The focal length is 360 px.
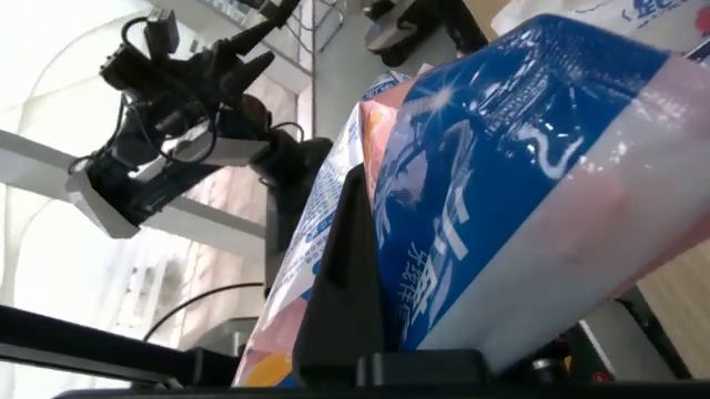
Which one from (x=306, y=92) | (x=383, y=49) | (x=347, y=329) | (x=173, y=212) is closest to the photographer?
(x=347, y=329)

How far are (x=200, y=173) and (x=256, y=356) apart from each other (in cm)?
52.5

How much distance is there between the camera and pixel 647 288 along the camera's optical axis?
0.328 metres

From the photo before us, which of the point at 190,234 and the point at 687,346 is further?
the point at 190,234

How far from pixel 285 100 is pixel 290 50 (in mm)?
551

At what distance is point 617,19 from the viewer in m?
0.346

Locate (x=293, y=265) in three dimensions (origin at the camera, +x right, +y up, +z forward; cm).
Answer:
(-2.0, -2.3, 11.9)

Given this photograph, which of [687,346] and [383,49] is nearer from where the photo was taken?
[687,346]

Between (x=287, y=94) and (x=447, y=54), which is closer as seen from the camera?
(x=447, y=54)

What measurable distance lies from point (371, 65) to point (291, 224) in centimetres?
212.3

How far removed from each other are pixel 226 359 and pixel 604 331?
0.817 meters

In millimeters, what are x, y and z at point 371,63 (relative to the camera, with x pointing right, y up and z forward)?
(114, 924, 2479)

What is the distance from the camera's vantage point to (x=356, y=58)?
8.780 feet

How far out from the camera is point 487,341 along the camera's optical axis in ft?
0.201

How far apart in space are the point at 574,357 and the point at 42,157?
6.281 ft

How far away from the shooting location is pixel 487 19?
64.9cm

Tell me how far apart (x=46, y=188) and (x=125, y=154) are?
132.3 centimetres

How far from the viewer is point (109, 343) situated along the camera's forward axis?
30.6cm

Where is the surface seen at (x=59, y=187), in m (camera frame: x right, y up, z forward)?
(-1.230, 0.037, 1.469)

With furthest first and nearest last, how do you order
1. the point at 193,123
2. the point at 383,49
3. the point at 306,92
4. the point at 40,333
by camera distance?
the point at 306,92, the point at 383,49, the point at 193,123, the point at 40,333

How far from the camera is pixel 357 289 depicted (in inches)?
2.98

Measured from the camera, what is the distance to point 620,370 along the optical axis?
73.8 cm

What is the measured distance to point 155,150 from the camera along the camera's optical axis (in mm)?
526
